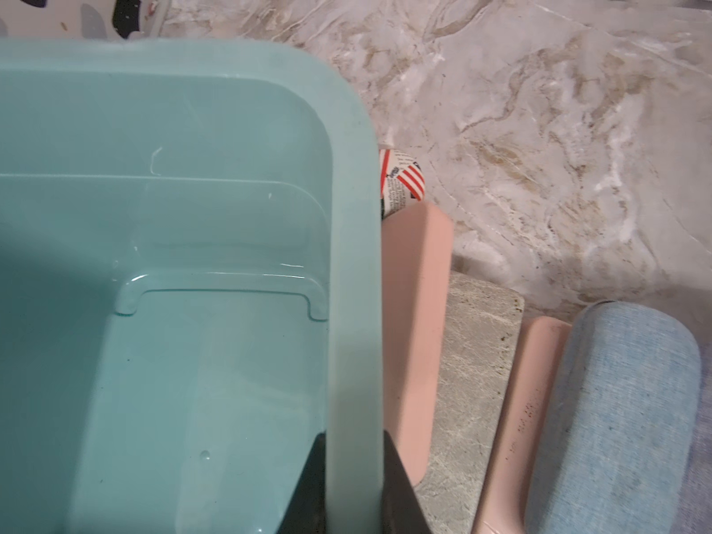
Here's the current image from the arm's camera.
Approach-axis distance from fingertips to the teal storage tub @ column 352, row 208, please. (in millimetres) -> around 15 millimetres
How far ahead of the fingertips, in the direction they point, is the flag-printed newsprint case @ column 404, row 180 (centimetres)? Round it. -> around 17 centimetres
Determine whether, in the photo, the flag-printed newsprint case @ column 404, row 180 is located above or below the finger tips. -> above
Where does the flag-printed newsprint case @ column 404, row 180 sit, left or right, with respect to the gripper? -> right
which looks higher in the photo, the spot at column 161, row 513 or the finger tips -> the finger tips
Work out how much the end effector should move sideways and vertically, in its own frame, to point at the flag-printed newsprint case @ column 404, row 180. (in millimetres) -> right by 42 millimetres, up by 46 millimetres
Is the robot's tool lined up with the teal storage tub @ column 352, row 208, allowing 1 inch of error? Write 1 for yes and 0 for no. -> 0
